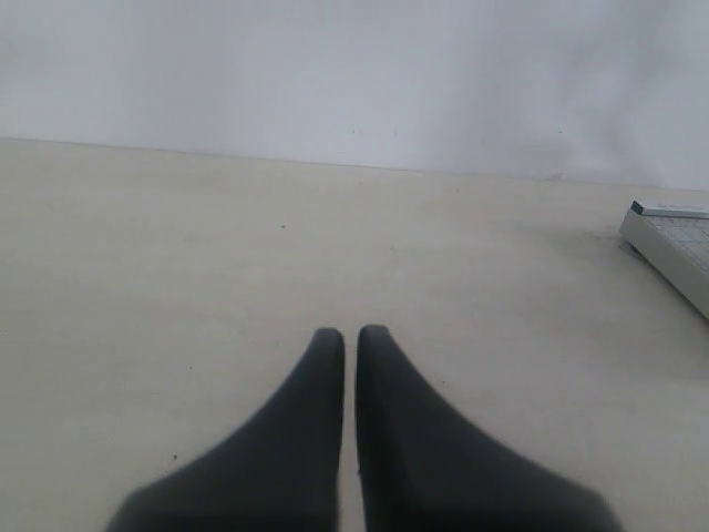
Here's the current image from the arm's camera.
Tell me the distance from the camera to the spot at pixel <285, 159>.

66.6 cm

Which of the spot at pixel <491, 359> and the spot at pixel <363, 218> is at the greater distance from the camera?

the spot at pixel <363, 218>

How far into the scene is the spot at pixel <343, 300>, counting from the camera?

43.6 cm

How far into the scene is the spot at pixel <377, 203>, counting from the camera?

59.4 cm

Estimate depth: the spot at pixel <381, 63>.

61.1 cm

